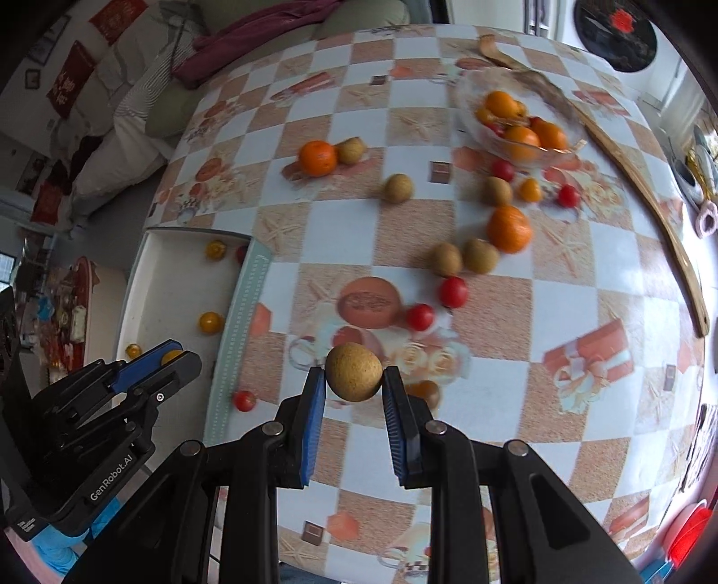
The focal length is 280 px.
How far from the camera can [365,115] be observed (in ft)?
0.829

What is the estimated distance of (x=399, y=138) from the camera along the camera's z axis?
236 mm

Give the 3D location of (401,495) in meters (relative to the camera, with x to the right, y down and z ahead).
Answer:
(0.039, 0.149, 0.180)

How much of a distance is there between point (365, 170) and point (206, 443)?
0.292 metres

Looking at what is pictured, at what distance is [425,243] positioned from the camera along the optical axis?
0.212m

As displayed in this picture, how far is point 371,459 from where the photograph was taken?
193mm

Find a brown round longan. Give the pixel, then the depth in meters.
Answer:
[353, 378], 0.105 meters

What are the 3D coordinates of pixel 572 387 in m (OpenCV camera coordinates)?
(0.171, 0.063, 0.157)

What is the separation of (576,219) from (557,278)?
6.5cm

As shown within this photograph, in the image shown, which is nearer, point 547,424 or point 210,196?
point 547,424

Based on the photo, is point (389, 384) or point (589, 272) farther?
point (589, 272)

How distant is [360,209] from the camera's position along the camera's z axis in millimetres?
233

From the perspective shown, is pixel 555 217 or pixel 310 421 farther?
pixel 555 217

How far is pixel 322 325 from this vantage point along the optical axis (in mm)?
224

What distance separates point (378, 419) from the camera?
19.8 cm

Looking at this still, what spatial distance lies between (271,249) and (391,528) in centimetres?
27.5

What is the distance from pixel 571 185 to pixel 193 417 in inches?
17.47

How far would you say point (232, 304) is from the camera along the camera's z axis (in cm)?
21.0
